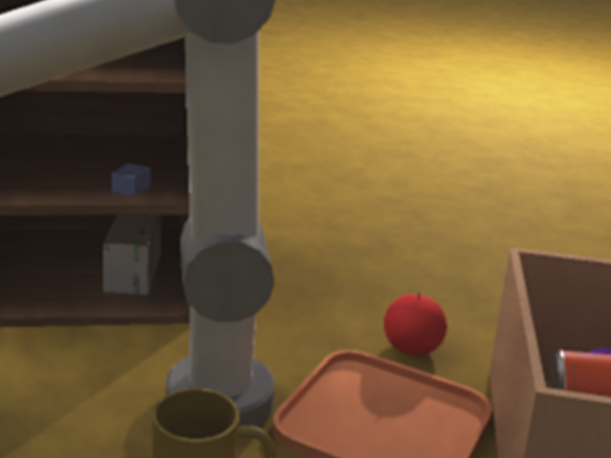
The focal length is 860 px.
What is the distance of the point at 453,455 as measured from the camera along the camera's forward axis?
3.113ft

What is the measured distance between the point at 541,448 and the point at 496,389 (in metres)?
0.236

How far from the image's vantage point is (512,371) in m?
0.923

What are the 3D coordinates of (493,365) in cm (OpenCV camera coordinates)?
(22.8, 16.5, 108.2)

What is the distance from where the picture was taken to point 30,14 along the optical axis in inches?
30.47

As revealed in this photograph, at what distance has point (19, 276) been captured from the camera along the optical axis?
1.211 meters

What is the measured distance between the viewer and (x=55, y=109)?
127.7cm

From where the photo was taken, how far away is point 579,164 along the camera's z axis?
1.874 meters

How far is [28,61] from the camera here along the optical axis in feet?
2.543

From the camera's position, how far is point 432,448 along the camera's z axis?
95.6 centimetres

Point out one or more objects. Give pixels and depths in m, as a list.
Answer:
- tray (384, 424): 0.988 m
- box (131, 253): 1.165 m
- block (131, 179): 1.086 m

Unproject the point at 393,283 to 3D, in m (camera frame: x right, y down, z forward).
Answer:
(0.130, 0.080, 1.307)
